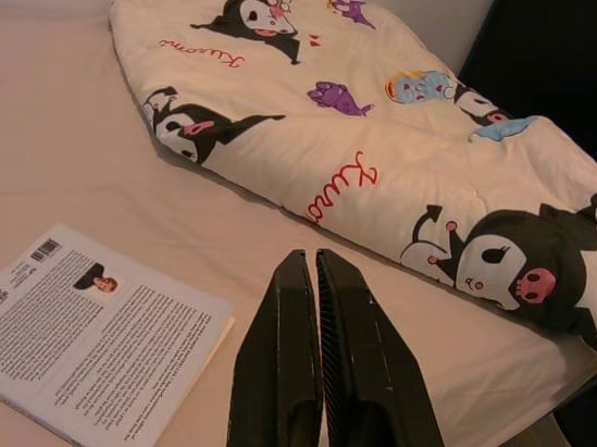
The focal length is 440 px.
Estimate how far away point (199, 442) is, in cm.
33.1
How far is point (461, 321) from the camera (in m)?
0.481
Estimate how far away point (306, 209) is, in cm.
53.7
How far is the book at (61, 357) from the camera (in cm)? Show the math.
True size: about 15.0 cm
Edge pixels: (27, 415), (123, 256)
Size in pixels = sqrt((123 - 27)^2 + (415 - 256)^2) = 186 px
Depth = focal length * true size / size in pixels = 440 * 15.0 / 186 = 35.5 cm
